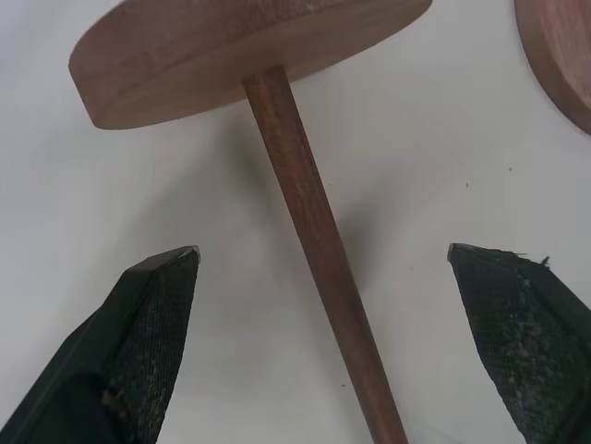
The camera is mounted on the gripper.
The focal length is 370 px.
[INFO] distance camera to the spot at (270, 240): 6 inches
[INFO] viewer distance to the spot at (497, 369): 3 inches
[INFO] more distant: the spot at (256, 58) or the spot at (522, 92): The spot at (522, 92)
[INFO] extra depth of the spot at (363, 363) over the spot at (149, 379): 2 inches
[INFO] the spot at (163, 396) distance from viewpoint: 3 inches
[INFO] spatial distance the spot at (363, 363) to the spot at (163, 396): 3 inches
